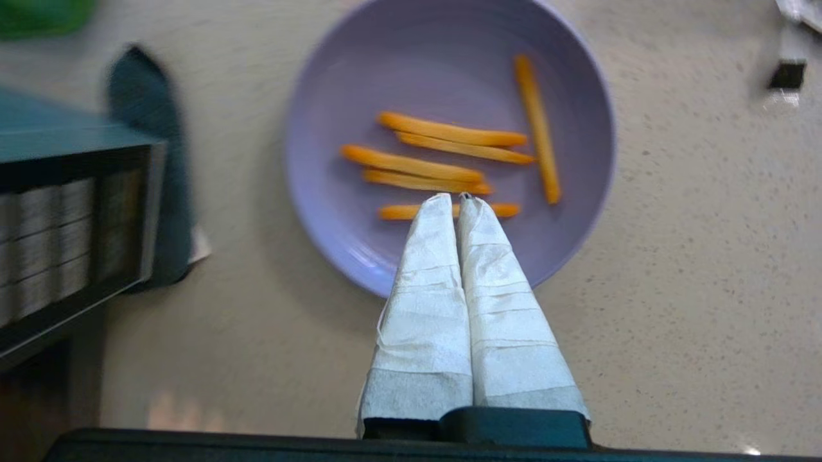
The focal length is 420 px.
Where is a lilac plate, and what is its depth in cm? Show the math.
Location: (415, 58)
Edges: (286, 148), (614, 148)
Apparent span = 614 − 286 = 328 px
Real span ≈ 19.5 cm
Distance from the camera = focal length × real span / apparent span = 420 × 19.5 / 328 = 25.0 cm
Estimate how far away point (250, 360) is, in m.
0.33
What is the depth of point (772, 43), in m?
0.23
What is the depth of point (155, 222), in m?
0.29
